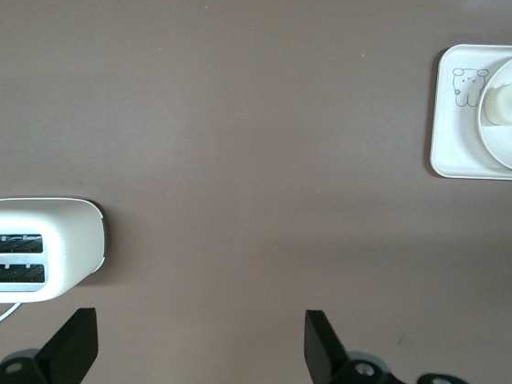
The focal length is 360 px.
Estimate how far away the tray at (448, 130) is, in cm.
60.6
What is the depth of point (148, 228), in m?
0.622
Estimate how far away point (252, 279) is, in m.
0.628
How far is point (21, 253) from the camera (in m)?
0.451
